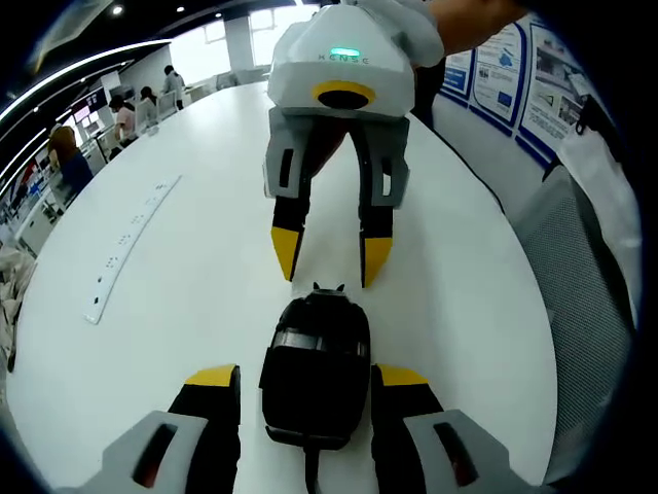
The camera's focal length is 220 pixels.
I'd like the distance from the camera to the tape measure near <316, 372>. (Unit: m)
approx. 0.070 meters

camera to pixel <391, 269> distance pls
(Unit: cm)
approx. 20.1 centimeters

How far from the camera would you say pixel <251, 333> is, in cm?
approx. 16.6 centimeters

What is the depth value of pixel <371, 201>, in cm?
approx. 14.4 centimeters

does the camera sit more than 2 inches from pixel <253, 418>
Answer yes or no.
yes

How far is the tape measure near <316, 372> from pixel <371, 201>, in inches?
approx. 4.5 inches

